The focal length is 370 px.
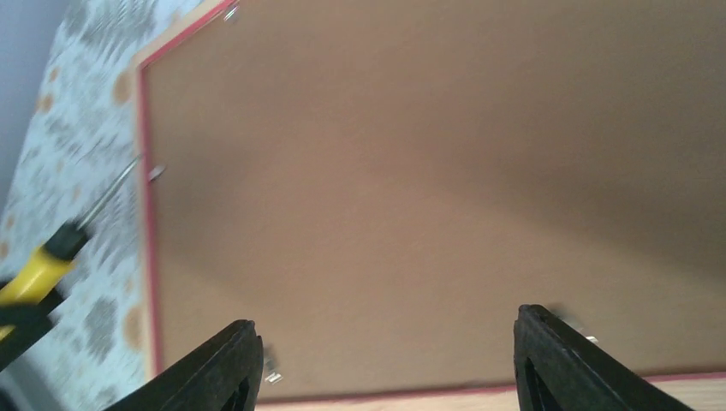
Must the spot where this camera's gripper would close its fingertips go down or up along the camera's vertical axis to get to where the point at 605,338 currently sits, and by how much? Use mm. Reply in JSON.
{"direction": "down", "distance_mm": 22}

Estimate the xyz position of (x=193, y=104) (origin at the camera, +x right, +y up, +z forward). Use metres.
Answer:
(-0.150, 0.092, 0.321)

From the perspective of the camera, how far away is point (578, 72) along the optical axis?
0.565 ft

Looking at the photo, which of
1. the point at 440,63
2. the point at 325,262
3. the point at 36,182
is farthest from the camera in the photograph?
the point at 36,182

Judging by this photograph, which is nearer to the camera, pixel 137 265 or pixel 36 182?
pixel 137 265

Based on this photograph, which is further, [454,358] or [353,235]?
[353,235]

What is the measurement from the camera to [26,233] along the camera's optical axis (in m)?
0.460

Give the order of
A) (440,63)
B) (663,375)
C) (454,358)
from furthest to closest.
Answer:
(440,63)
(454,358)
(663,375)

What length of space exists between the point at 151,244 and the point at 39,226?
0.775 feet

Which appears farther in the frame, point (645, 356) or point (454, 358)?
point (454, 358)

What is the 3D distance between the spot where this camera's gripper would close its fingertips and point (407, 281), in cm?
10.8

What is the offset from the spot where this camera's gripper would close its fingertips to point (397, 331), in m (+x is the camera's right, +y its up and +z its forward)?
(0.016, -0.033, 0.105)

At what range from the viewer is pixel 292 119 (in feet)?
0.837

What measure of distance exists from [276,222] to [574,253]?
177mm

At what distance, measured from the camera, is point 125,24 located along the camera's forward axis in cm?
40.5

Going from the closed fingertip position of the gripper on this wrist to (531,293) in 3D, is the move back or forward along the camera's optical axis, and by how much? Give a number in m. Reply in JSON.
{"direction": "forward", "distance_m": 0.076}

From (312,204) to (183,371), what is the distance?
17.3 cm

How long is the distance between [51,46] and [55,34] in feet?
0.055

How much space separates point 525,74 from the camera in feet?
0.602

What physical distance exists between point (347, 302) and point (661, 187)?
16.3cm

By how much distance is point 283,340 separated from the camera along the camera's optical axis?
0.237m

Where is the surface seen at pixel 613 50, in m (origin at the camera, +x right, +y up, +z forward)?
(0.114, 0.072, 0.167)

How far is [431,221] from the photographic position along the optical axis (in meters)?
0.198

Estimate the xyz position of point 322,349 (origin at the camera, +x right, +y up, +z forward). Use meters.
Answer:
(-0.026, -0.085, 0.222)

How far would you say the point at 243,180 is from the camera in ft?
0.892

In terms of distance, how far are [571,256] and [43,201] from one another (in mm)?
565

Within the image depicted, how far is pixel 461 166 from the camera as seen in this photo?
0.194 metres
